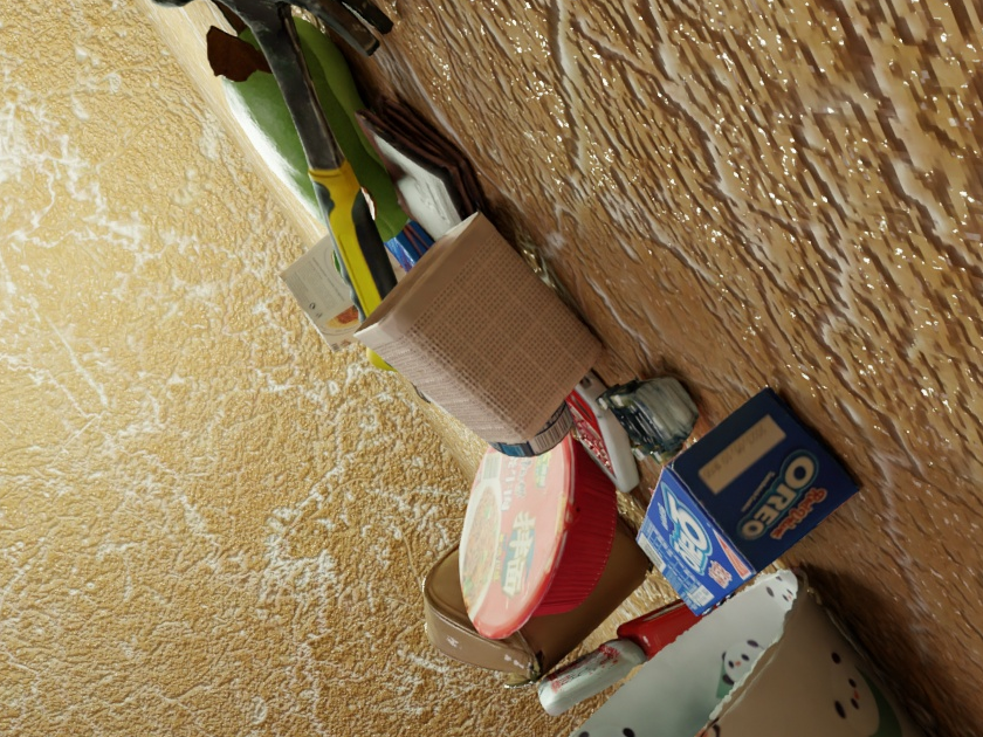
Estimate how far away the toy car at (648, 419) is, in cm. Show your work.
Edge pixels: (616, 385), (671, 458)
Real size ≈ 4.7 cm
Apparent size = √((671 − 616)² + (458 − 385)²) = 91 px
Focal length ≈ 1070 px
Distance = focal length × real size / apparent size = 1070 × 4.7 / 91 = 55.3 cm
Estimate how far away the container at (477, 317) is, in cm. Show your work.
Edge pixels: (399, 280), (570, 428)
Real size ≈ 13.4 cm
Apparent size = √((570 − 399)² + (428 − 280)²) = 226 px
Distance = focal length × real size / apparent size = 1070 × 13.4 / 226 = 63.4 cm
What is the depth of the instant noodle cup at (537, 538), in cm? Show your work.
Edge pixels: (493, 448), (493, 639)
Real size ≈ 15.4 cm
Apparent size = 639 − 448 = 191 px
Distance = focal length × real size / apparent size = 1070 × 15.4 / 191 = 86.3 cm
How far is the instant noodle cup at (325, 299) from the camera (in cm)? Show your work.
Edge pixels: (301, 255), (354, 341)
Real size ≈ 10.1 cm
Apparent size = √((354 − 301)² + (341 − 255)²) = 101 px
Distance = focal length × real size / apparent size = 1070 × 10.1 / 101 = 107.0 cm
